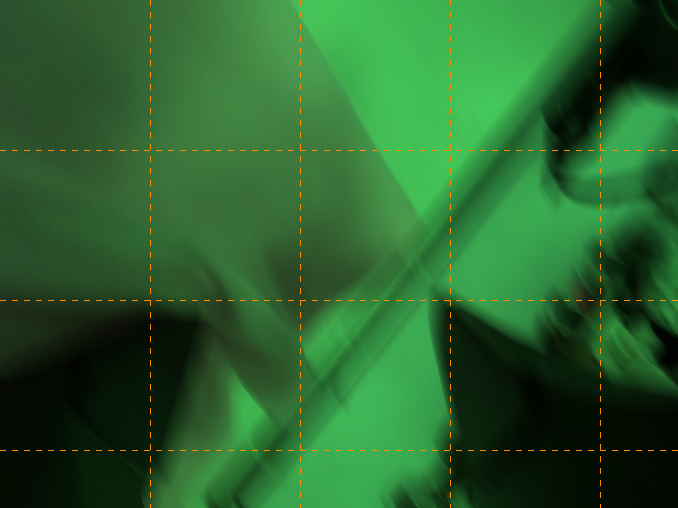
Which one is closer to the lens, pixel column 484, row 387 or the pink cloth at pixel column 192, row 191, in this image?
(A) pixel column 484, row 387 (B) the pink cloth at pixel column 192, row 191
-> A
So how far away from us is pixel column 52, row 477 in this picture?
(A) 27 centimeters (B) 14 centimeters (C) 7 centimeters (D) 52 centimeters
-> C
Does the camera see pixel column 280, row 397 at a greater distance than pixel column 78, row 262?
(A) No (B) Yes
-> B
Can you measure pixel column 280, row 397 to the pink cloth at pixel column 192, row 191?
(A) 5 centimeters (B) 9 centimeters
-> B
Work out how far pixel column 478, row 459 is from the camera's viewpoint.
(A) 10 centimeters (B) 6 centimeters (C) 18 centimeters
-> A
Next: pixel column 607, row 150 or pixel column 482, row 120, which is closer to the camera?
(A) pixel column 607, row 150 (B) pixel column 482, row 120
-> B
